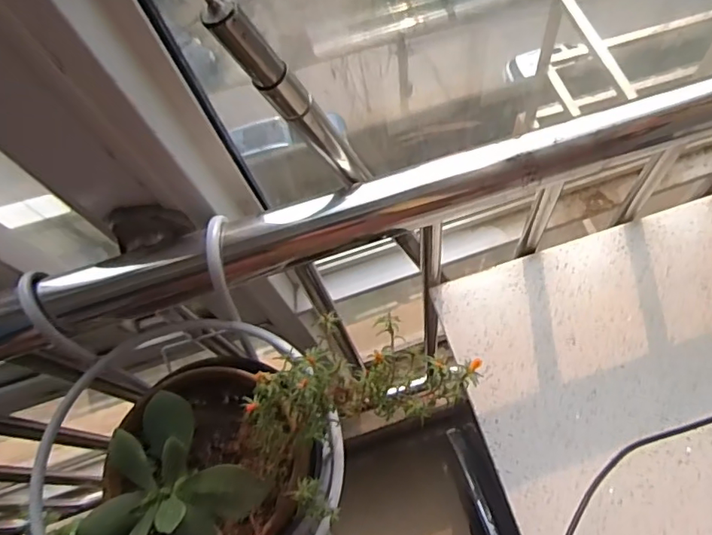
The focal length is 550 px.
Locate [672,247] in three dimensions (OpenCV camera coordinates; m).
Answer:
(0.356, -0.022, 0.579)

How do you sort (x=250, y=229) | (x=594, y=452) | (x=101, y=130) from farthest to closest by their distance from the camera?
(x=594, y=452) > (x=250, y=229) > (x=101, y=130)

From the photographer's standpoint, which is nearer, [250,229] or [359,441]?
[250,229]

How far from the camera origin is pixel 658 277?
57.0cm

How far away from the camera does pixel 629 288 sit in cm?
57.0

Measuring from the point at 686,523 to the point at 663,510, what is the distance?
0.02 m

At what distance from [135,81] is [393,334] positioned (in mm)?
907

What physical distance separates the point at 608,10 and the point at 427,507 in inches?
67.48

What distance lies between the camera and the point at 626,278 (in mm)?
575

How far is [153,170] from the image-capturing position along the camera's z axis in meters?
0.41

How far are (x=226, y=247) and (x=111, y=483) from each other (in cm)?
19.8

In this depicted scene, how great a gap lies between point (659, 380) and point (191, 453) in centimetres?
44.4

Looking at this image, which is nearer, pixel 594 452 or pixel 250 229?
pixel 250 229

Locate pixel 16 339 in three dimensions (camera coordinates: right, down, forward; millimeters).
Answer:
(-279, 60, 500)

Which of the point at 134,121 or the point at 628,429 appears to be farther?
the point at 628,429

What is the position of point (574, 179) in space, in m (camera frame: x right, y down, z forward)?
(0.296, -0.118, 0.708)

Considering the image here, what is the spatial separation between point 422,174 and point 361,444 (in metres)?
1.03

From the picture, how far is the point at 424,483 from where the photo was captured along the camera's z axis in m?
1.34

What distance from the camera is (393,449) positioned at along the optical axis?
135.6 centimetres

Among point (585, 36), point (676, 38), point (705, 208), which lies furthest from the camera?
point (676, 38)

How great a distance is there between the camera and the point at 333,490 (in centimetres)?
41.5

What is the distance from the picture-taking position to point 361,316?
1.19 meters

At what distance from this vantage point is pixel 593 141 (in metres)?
0.43
